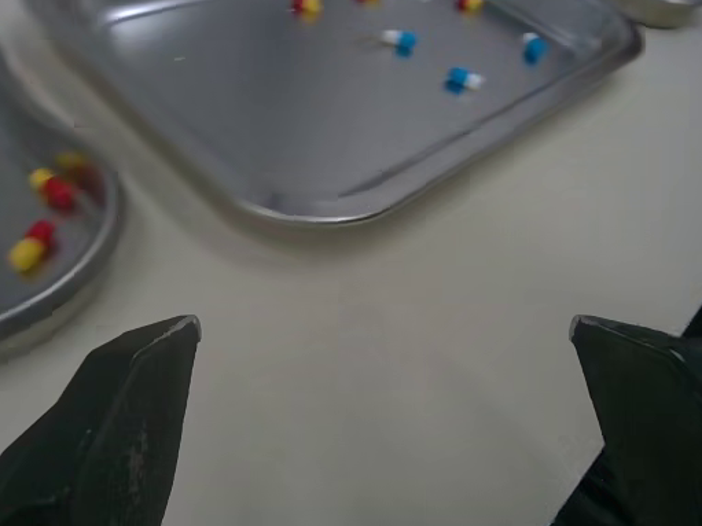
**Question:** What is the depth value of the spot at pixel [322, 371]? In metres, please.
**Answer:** roughly 0.164 m

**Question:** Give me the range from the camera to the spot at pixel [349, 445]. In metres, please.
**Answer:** roughly 0.152 m

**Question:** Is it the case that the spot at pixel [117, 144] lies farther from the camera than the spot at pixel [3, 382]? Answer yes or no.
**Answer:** yes

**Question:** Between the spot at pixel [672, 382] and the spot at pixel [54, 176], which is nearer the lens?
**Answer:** the spot at pixel [672, 382]

